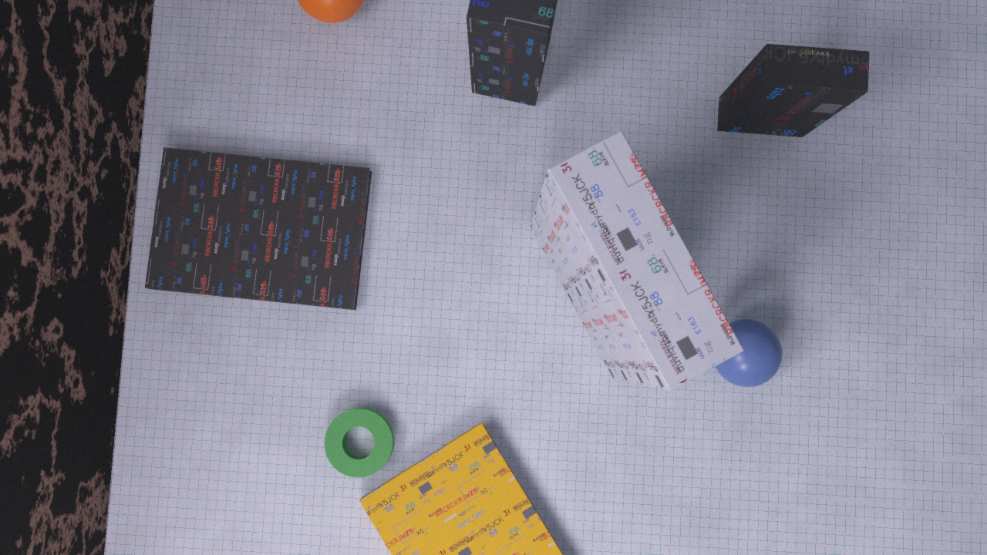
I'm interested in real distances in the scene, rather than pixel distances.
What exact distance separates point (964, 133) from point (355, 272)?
64.5cm

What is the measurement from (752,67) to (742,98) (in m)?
0.035

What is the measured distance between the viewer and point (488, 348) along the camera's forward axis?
0.915 m

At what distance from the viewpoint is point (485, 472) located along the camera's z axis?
2.900 feet

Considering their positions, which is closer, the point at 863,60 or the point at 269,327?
the point at 863,60

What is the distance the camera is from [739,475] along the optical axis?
90.5 cm

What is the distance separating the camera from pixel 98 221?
1.185 meters

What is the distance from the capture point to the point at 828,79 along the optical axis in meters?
0.771

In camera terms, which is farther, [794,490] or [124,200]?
[124,200]

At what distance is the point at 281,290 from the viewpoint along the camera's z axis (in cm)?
90.2

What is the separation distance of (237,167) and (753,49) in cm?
54.9

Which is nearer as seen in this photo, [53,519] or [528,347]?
[528,347]

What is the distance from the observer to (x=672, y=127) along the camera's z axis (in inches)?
36.80

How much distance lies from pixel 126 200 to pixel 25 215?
0.899 ft

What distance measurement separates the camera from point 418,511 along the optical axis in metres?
0.880

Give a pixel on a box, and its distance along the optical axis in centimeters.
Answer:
[629,270], 62.4 centimeters

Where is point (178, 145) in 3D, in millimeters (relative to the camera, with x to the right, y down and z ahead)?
(-326, -137, 932)

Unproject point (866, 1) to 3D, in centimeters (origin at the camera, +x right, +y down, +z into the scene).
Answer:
(39.2, -29.1, 94.7)
